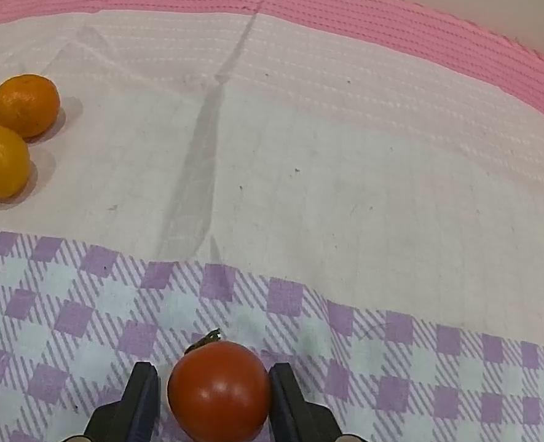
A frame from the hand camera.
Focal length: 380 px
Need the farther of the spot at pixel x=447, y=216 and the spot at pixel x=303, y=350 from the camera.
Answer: The more distant is the spot at pixel x=447, y=216.
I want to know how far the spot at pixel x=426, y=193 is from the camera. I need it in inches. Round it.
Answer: Approximately 7 inches.
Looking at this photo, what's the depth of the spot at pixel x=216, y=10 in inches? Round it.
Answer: About 12 inches from the camera.
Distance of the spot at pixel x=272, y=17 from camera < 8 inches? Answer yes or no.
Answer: no
